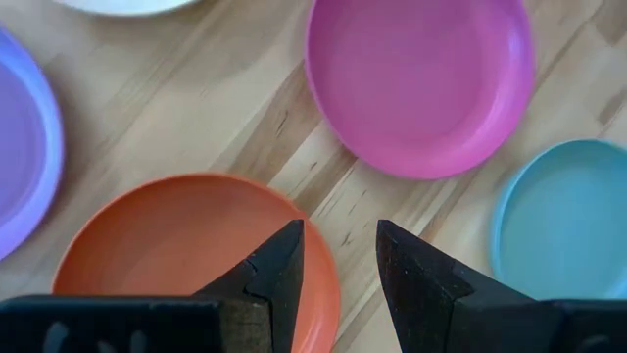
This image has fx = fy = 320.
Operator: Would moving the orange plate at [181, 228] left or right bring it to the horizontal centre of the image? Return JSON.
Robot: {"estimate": "right"}
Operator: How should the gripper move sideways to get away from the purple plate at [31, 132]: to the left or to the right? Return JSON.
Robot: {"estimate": "right"}
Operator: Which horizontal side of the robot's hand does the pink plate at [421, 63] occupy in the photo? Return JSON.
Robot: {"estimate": "right"}
